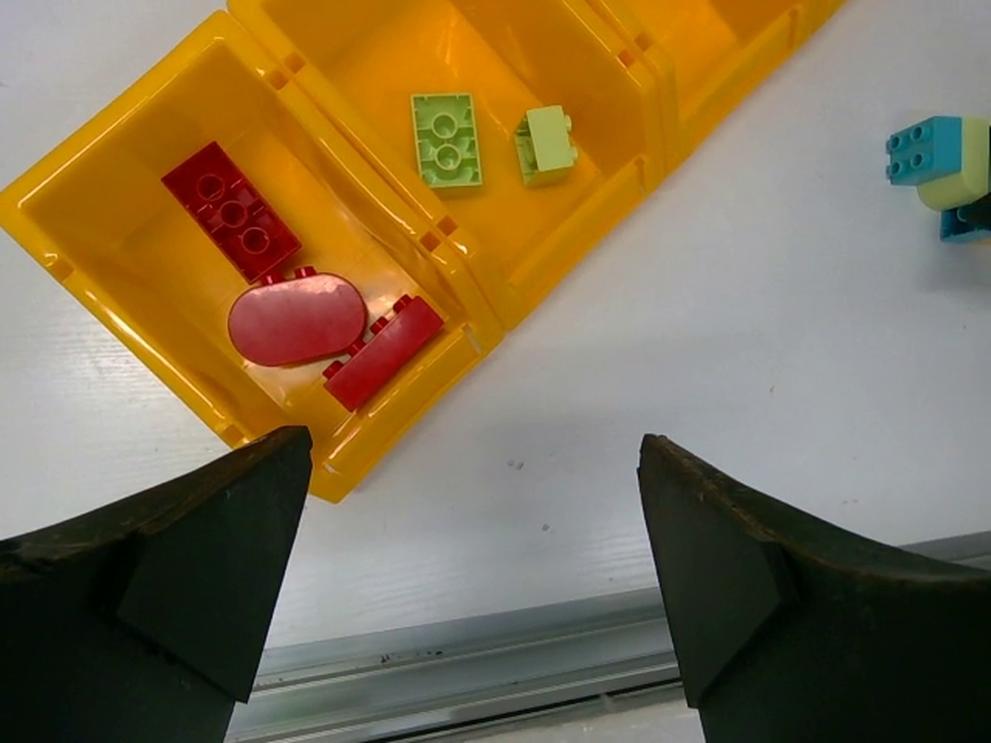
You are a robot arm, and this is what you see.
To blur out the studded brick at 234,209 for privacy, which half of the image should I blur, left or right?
left
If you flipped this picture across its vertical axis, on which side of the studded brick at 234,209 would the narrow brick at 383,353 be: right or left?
left
